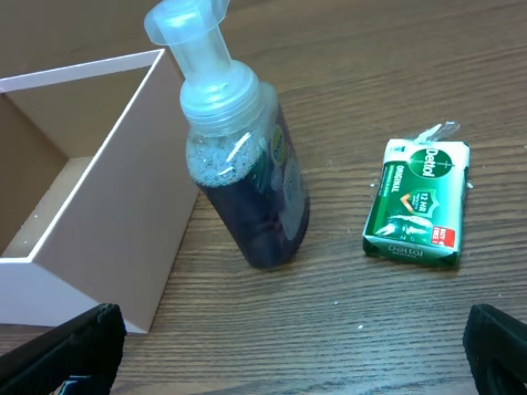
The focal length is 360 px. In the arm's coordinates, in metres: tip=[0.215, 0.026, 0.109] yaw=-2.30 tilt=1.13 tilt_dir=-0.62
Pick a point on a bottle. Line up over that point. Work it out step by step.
Bottle: pixel (243, 163)
Spot straight below the gripper: below the picture
Offset right in the picture ≈ -0.032 m
Offset up in the picture ≈ 0.094 m
Picture right, in the arm's axes = (cos(yaw), sin(yaw)) = (cos(-2.30), sin(-2.30)) = (-0.666, -0.746)
Picture up, in the arm's axes = (-sin(yaw), cos(yaw)) = (0.746, -0.666)
Move = offset right × picture right + offset up × picture up = -0.032 × (-0.666, -0.746) + 0.094 × (0.746, -0.666) = (0.091, -0.039) m
Goal = tip + move = (0.215, 0.026) + (0.091, -0.039) = (0.306, -0.013) m
Distance to move = √(0.091² + (-0.039)²) = 0.099 m
Lined up before moving (within 0.02 m)? 0.099 ≥ 0.02, so no
